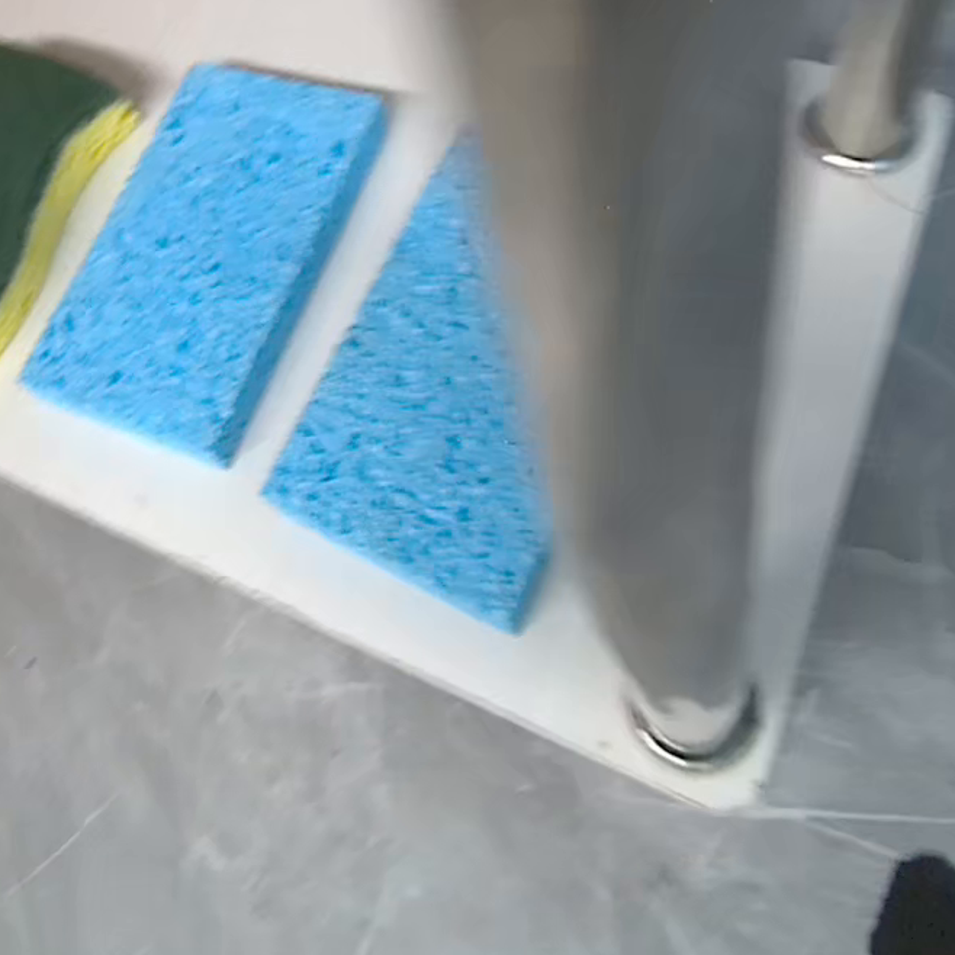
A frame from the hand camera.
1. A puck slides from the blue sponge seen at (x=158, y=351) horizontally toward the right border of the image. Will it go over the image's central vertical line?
yes
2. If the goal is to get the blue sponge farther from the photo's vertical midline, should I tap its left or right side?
right
